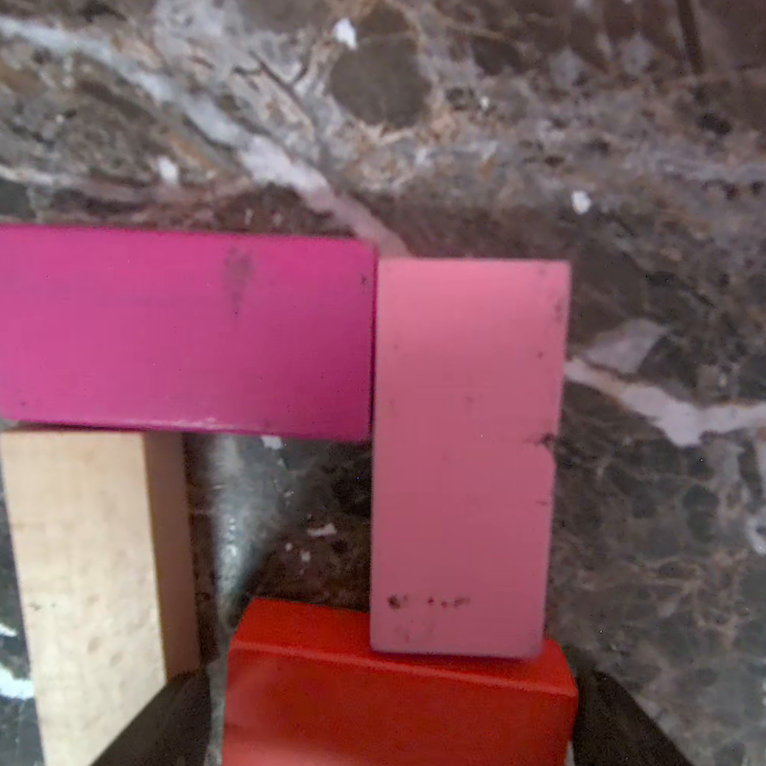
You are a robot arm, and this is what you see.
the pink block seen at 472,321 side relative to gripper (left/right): Right.
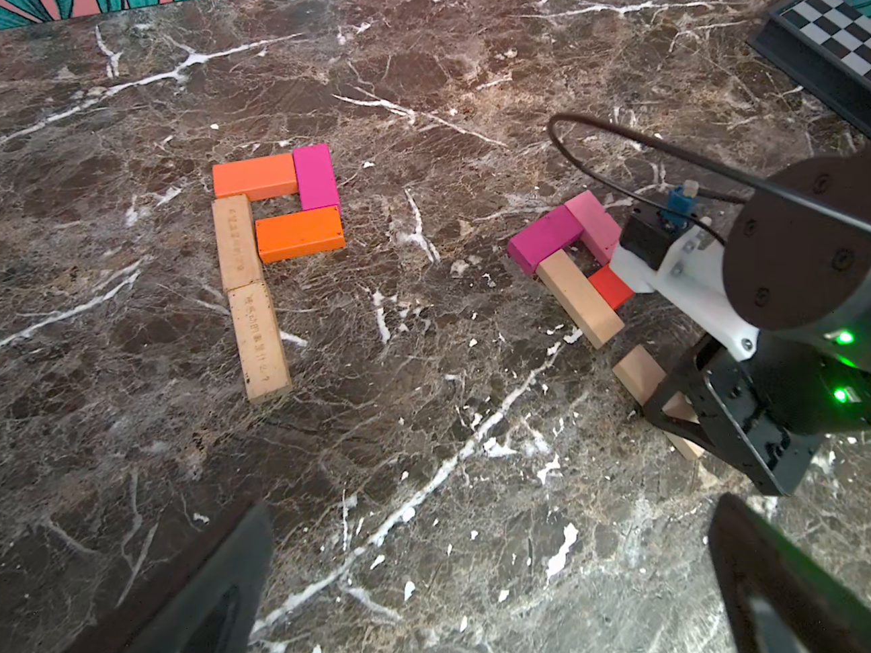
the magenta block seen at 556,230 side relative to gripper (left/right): Right.
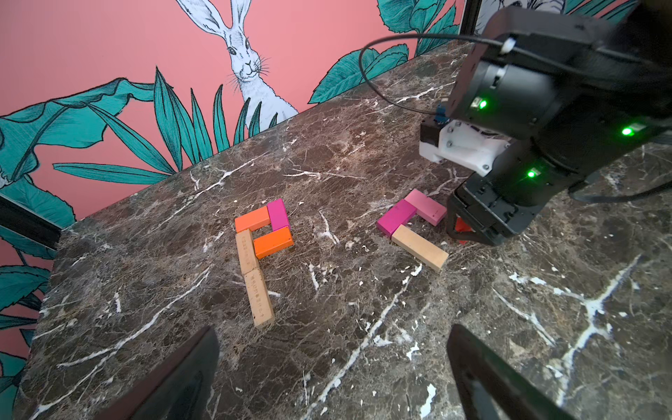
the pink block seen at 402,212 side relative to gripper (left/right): Right.
